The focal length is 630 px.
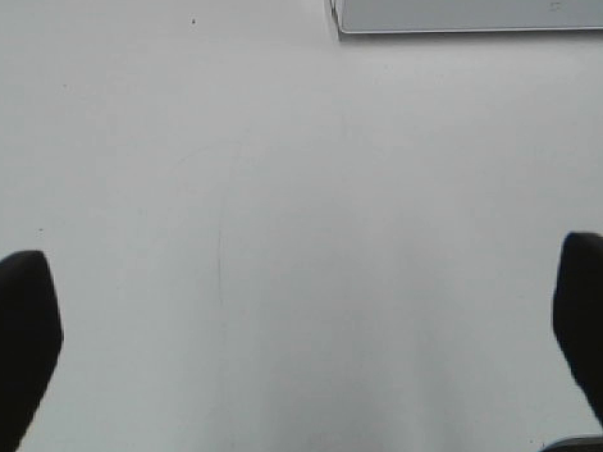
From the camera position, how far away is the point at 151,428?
0.339m

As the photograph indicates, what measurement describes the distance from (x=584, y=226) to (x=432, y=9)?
20.4cm

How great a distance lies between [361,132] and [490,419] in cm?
21.4

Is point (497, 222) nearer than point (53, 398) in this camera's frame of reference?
No

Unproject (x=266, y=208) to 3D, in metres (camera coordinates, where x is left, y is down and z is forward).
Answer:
(0.023, -0.012, 0.421)

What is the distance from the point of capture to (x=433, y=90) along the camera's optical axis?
0.489 meters

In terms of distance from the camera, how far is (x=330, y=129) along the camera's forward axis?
464 mm

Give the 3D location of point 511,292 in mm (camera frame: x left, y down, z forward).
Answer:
(-127, 40, 389)

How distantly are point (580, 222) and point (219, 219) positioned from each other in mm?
237

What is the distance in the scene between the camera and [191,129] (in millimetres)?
460

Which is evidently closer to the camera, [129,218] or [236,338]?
[236,338]

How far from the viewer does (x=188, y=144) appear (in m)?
0.453

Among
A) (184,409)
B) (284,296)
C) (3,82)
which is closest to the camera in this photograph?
(184,409)

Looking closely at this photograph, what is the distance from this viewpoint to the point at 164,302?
0.379 meters

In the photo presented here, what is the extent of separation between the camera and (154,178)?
43.3 centimetres

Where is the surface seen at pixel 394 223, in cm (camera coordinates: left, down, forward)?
(-6.1, -0.2, 41.6)

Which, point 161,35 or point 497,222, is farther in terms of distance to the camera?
point 161,35

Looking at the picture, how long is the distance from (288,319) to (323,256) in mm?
48

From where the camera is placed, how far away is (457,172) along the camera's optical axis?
17.37 inches

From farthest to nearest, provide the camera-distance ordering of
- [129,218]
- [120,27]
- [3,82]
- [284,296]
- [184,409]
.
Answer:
[120,27]
[3,82]
[129,218]
[284,296]
[184,409]

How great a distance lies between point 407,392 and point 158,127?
0.833 ft

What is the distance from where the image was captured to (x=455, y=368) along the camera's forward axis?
0.361 metres

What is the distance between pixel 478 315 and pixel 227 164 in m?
0.194
